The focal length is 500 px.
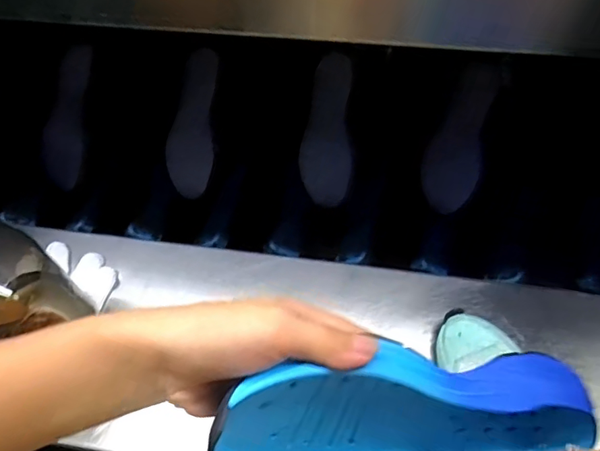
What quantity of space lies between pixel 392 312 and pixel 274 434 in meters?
0.293

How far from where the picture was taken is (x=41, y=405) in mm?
238

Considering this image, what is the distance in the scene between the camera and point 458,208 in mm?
621

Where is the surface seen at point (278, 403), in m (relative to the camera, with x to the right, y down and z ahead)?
(-0.011, 0.091, 0.258)

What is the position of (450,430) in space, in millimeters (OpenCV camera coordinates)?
(94, 128, 313)

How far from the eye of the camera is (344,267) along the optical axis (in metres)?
0.578

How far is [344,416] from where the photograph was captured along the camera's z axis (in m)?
0.288

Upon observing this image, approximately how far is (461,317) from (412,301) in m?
0.059

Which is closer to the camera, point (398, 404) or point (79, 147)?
point (398, 404)

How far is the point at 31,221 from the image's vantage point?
69.1 centimetres

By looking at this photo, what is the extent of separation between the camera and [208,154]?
695mm

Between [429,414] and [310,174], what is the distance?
42.4 centimetres

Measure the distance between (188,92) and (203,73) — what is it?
0.113ft

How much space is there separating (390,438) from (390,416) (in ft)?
0.061

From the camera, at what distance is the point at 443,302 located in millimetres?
557

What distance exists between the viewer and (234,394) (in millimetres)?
235

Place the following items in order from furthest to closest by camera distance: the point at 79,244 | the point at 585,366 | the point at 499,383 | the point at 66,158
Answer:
the point at 66,158 > the point at 79,244 > the point at 585,366 > the point at 499,383

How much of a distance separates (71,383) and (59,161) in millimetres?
558

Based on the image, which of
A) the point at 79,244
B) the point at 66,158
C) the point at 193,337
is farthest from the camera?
the point at 66,158

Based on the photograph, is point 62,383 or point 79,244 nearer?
point 62,383

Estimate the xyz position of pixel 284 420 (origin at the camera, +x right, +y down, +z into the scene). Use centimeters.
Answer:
(-0.9, 10.6, 27.2)

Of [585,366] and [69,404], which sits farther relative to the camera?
[585,366]

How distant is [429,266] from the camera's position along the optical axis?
618mm
